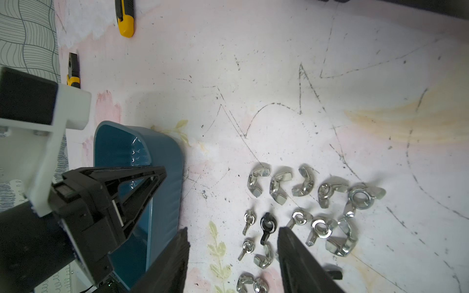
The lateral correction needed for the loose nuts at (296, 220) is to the right.
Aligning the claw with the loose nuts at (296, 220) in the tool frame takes 74 millimeters right and 73 millimeters down.
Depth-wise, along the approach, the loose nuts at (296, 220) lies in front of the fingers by 72 millimeters.
